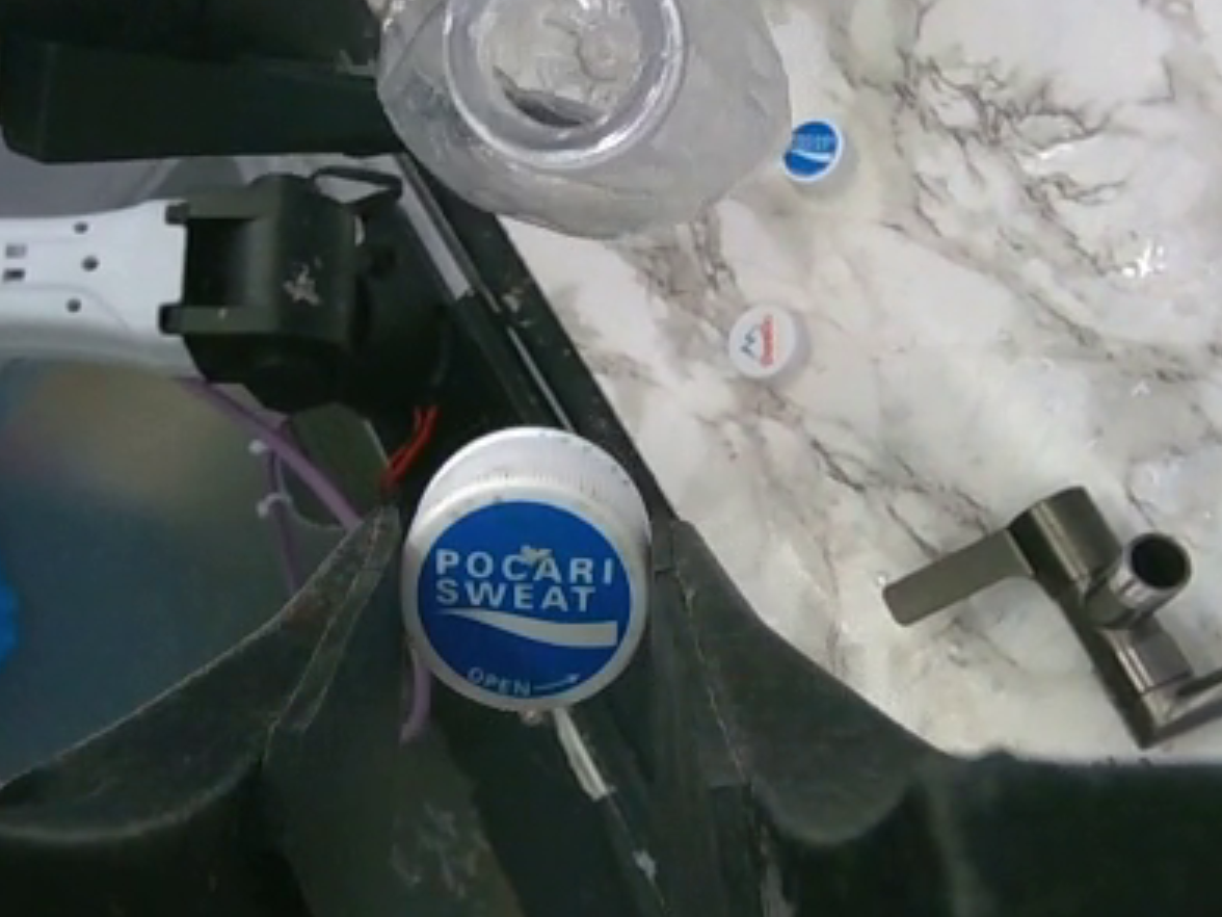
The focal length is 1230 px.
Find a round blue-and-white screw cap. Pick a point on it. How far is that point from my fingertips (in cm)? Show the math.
Where the fingertips would meet: at (541, 543), depth ≈ 14.9 cm
Round blue-and-white screw cap: at (525, 578), depth ≈ 13.9 cm
Forward = object depth - fingertip depth = 13.9 - 14.9 = -1.0 cm
Right of the fingertips ≈ -0.1 cm
Down from the fingertips ≈ 0.3 cm
Distance = √(forward² + right² + down²) = √((-1.0)² + (-0.1)² + 0.3²) = 1.0 cm
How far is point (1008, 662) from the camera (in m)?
0.432
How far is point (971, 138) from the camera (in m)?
0.488
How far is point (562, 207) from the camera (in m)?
0.190
